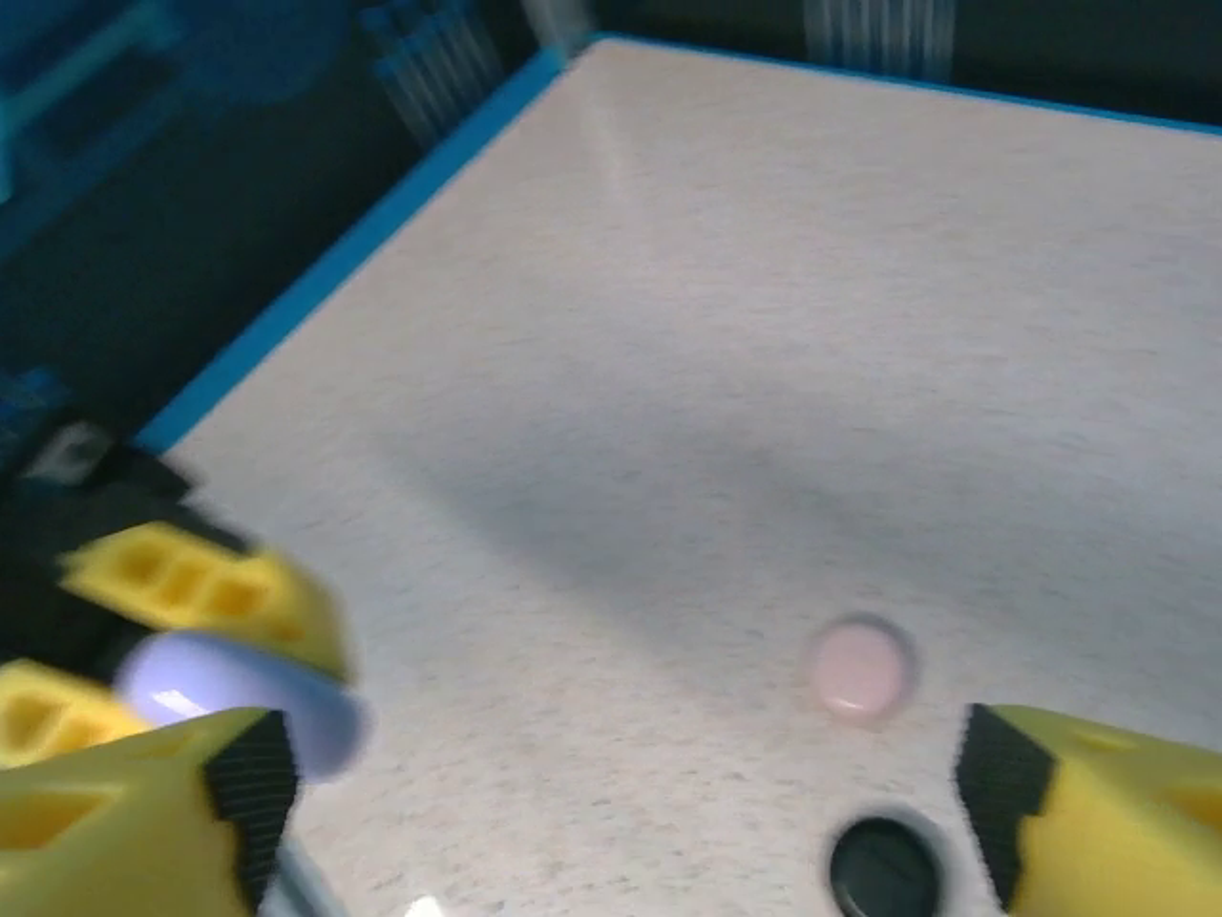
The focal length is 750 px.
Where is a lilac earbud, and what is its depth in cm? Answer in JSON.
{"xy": [180, 677], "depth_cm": 14.6}
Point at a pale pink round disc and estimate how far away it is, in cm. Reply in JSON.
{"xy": [863, 677], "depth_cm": 36.2}
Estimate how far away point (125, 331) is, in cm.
67.5
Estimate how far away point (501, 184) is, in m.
0.719
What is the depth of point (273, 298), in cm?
76.0
